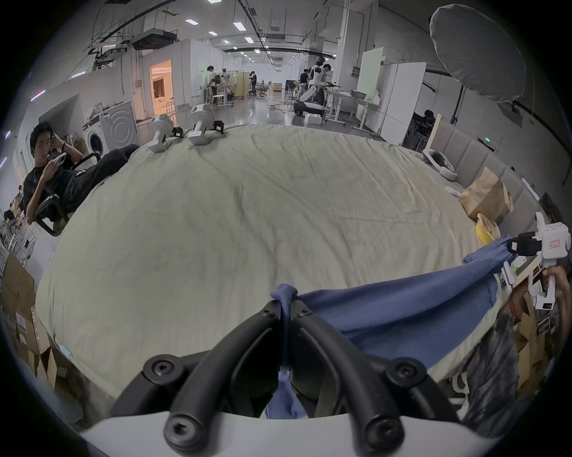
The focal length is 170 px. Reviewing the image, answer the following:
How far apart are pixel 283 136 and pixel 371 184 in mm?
453

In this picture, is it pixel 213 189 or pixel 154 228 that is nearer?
pixel 154 228

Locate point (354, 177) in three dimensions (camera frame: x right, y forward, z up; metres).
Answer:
(0.216, 0.488, 0.164)

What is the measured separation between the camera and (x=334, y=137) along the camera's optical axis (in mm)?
772

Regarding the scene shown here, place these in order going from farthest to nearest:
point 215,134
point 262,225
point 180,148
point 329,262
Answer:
point 215,134, point 180,148, point 262,225, point 329,262

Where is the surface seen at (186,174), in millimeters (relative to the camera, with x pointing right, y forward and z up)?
(-290, 421, 159)

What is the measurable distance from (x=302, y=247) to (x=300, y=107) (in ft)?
12.95

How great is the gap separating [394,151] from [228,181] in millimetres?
949

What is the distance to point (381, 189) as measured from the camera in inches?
18.15

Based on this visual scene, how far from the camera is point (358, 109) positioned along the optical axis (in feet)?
12.39

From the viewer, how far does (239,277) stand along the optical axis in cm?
23.8

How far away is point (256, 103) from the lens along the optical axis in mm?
4364

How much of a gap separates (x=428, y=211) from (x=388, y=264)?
332mm

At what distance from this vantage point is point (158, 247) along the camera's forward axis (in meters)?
0.25

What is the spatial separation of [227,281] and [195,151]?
550 mm

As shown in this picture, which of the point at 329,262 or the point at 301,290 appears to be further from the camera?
the point at 329,262

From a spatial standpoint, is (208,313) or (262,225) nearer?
(208,313)

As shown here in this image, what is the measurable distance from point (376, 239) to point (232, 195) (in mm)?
327

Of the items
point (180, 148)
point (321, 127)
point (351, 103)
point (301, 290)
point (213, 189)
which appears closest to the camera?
point (301, 290)

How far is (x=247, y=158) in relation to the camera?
506mm

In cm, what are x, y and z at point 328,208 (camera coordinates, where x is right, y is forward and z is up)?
(9.3, 36.6, 4.7)

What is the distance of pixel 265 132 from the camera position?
28.44 inches

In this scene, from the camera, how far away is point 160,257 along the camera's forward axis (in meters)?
0.24
